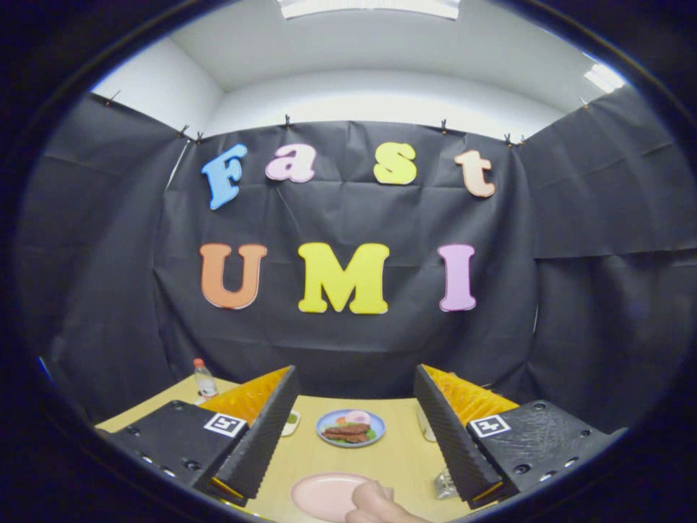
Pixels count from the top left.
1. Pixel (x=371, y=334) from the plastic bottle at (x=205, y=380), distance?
61.1 cm.
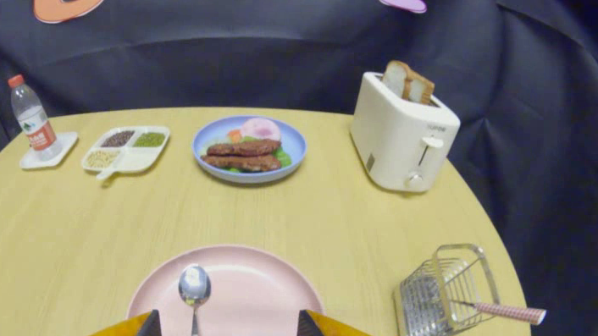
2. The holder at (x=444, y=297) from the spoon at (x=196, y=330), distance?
24.0 cm.
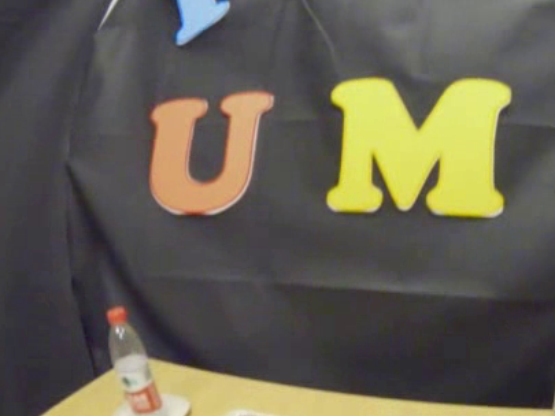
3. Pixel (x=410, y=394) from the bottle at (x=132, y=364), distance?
54.6 cm.
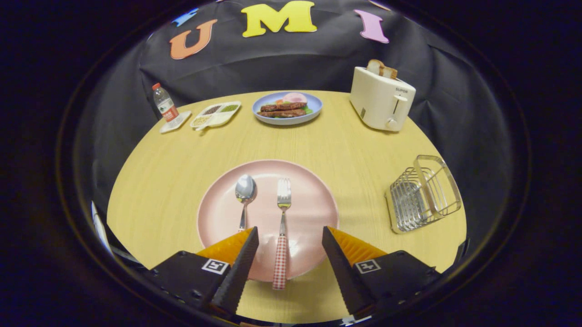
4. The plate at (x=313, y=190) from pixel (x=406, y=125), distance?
44.4 cm.
